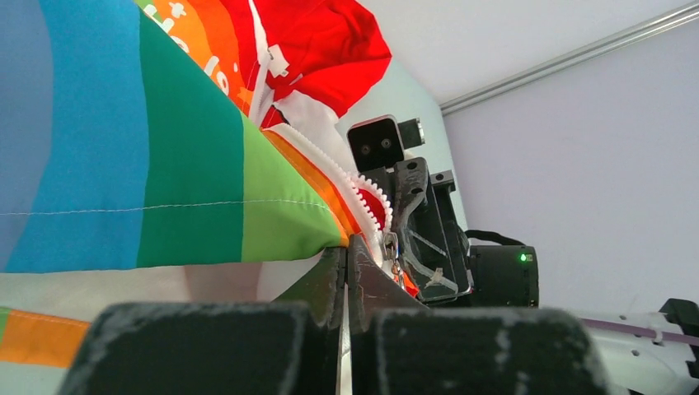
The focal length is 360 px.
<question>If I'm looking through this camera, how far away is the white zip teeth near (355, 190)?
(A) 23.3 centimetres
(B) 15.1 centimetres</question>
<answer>(B)</answer>
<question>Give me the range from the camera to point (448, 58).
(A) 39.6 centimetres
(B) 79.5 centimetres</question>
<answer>(B)</answer>
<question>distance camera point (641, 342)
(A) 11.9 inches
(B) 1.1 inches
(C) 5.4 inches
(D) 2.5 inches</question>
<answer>(A)</answer>
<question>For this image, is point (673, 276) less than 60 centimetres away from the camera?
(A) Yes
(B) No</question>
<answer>(B)</answer>
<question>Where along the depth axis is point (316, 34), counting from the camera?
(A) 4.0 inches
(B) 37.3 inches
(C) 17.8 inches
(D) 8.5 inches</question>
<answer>(C)</answer>
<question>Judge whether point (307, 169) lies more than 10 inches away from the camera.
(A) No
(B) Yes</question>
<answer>(A)</answer>
